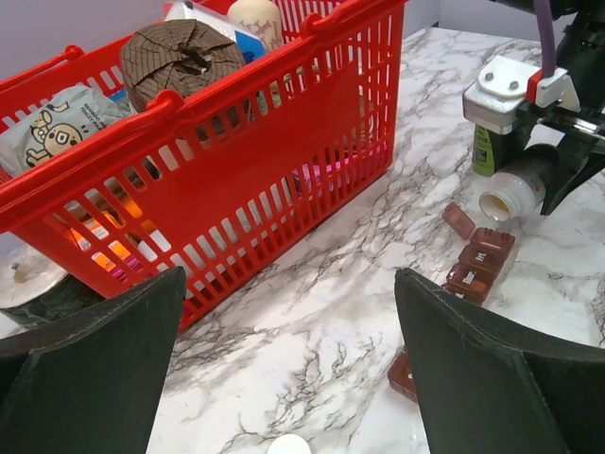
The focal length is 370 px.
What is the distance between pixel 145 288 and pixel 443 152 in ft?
1.662

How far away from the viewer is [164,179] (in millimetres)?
301

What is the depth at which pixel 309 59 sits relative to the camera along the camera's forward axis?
327mm

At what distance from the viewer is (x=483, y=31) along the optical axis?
825mm

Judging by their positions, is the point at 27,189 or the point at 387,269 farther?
the point at 387,269

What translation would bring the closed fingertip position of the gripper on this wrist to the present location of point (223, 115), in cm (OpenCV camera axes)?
(-6.0, -11.4, 15.4)

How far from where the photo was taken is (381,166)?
0.512 metres

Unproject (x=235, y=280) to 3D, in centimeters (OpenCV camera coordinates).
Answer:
(-8.0, 5.6, 42.8)

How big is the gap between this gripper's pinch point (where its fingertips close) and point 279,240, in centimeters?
30.0

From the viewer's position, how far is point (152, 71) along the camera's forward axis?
29.8 cm

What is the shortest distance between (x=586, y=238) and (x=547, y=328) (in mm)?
123

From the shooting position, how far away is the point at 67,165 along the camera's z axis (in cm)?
24.0

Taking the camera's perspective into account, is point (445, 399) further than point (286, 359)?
No

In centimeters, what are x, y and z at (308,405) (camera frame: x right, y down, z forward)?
(0.3, 15.7, 33.3)

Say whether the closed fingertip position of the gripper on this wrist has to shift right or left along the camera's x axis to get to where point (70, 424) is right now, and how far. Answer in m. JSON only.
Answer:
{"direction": "left", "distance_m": 0.044}

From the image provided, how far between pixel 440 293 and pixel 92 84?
1.764 ft

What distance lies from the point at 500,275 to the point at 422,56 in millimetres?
580

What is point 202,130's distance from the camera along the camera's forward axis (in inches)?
12.03

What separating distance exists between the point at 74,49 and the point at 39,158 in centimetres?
18.2

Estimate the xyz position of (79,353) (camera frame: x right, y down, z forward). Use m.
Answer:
(-0.050, 0.027, 0.081)

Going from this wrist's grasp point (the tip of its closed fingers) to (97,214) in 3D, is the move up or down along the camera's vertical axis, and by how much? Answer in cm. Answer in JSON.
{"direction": "up", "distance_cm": 3.2}

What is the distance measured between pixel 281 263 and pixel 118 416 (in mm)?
364

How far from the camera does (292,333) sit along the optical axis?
0.389 meters

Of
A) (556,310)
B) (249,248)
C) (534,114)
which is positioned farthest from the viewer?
(249,248)

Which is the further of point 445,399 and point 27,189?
point 27,189

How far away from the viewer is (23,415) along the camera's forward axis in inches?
2.58

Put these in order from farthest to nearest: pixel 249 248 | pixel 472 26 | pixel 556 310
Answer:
pixel 472 26
pixel 249 248
pixel 556 310
